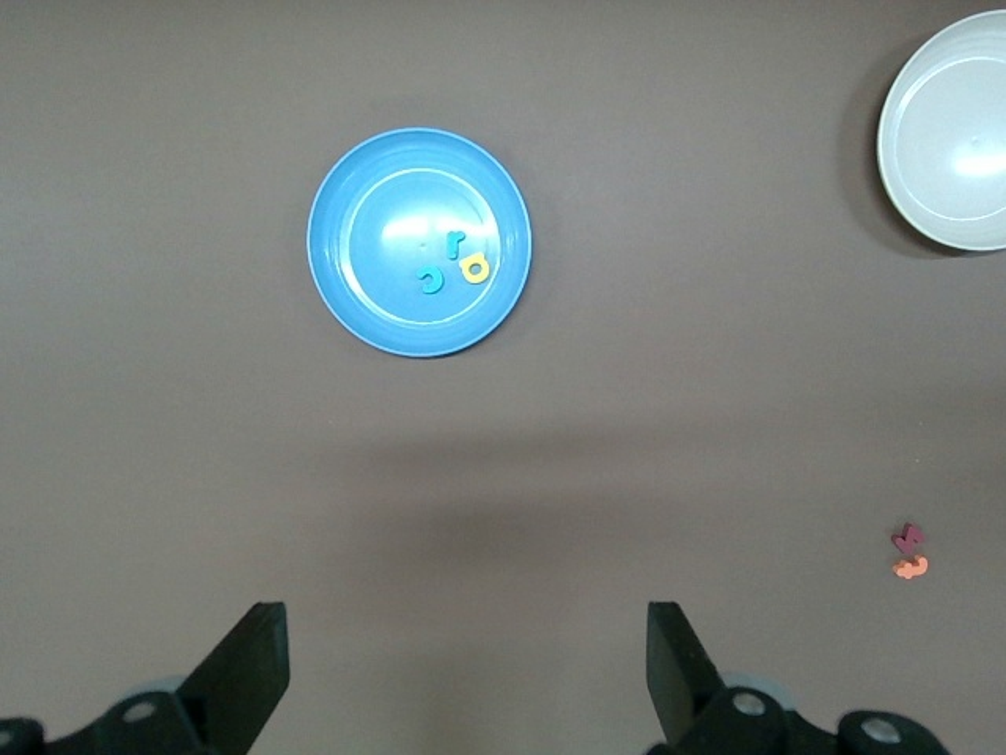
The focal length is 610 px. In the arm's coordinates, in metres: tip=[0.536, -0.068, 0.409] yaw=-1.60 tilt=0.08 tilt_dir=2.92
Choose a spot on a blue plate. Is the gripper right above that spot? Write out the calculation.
Blue plate: at (378, 301)
Spot straight below the gripper: (503, 377)
Gap right in the picture ≈ -0.113 m
Gap up in the picture ≈ 0.073 m
Picture right, in the arm's axes = (cos(yaw), sin(yaw)) = (cos(-1.60), sin(-1.60)) = (-0.029, -1.000)
Picture up, in the arm's axes = (-sin(yaw), cos(yaw)) = (1.000, -0.029)
Move = gap right × picture right + gap up × picture up = -0.113 × (-0.029, -1.000) + 0.073 × (1.000, -0.029) = (0.076, 0.111) m
Goal = tip + move = (0.536, -0.068) + (0.076, 0.111) = (0.612, 0.043) m
Distance to move = √(0.076² + 0.111²) = 0.135 m
Lined up (within 0.02 m)? 0.135 ≥ 0.02, so no
